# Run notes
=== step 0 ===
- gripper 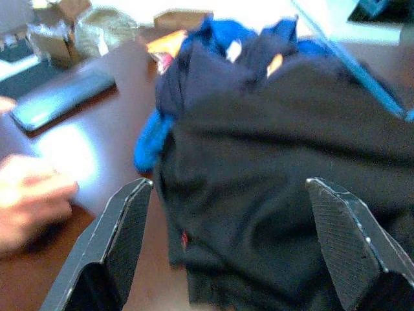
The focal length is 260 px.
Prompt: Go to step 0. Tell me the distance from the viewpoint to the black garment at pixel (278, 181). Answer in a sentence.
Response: It's 19.0 cm away.

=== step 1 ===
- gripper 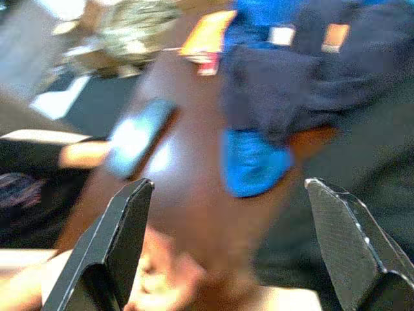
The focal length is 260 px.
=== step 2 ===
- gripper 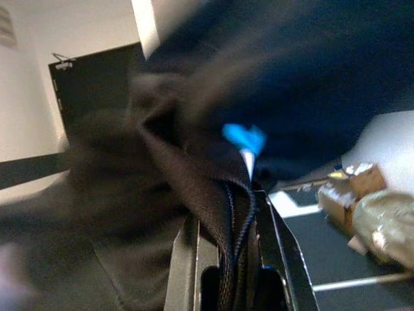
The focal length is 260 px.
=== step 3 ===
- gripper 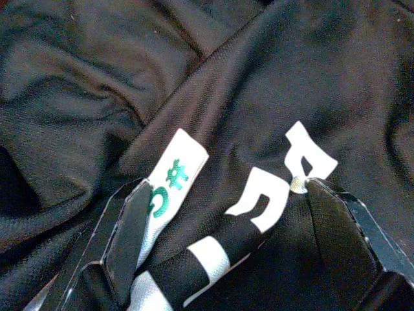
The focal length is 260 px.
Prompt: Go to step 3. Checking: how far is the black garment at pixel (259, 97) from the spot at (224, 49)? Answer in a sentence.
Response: The distance is about 2.6 cm.

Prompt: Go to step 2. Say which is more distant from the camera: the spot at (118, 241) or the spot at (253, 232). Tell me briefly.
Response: The spot at (118, 241), by depth.

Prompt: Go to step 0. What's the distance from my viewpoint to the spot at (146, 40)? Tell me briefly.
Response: About 63.6 cm from the camera.

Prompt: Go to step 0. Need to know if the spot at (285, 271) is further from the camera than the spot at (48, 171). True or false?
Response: False.

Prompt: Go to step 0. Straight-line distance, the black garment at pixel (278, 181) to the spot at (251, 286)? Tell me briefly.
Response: Roughly 7.4 cm in a straight line.

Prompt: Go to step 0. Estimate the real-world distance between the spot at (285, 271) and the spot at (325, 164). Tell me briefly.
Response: Roughly 8.4 cm in a straight line.

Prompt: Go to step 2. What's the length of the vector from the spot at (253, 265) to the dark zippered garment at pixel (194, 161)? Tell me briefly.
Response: Just about 3.3 cm.

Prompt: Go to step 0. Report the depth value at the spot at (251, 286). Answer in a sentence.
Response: The depth is 17.2 cm.

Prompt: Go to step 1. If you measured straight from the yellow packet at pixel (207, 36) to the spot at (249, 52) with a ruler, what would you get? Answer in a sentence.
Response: It comes to 22.8 cm.

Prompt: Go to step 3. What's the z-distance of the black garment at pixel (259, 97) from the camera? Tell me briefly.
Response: 12.0 cm or so.

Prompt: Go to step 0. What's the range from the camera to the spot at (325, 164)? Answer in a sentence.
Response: That's 19.6 cm.

